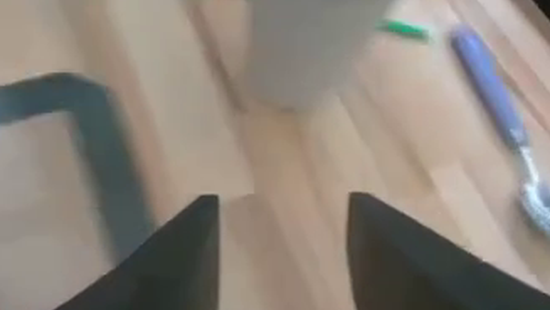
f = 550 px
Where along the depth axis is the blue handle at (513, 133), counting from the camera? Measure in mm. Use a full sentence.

The blue handle at (513, 133) has a depth from the camera of 334 mm.

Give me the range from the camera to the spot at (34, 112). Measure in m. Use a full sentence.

The spot at (34, 112) lies at roughly 0.291 m from the camera.

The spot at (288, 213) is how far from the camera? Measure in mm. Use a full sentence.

The depth of the spot at (288, 213) is 288 mm.

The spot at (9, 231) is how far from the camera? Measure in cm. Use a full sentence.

The range from the camera to the spot at (9, 231) is 25.8 cm.

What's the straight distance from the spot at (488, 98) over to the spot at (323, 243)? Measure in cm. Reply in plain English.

Straight-line distance, the spot at (488, 98) to the spot at (323, 243): 14.6 cm.

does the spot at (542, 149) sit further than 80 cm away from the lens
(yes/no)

no

